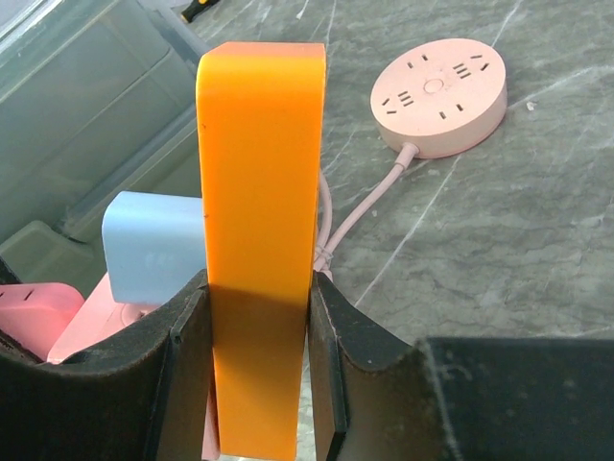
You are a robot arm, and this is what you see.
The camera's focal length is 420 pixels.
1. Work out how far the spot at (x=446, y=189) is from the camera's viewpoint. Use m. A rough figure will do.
0.31 meters
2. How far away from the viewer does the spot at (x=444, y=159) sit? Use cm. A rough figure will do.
33 centimeters
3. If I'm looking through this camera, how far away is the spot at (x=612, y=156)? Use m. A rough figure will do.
0.28 meters
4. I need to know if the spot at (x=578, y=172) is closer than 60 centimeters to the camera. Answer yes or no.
yes
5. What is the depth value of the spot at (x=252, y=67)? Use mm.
95 millimeters
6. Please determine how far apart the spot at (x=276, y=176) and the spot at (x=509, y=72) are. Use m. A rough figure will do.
0.31 meters
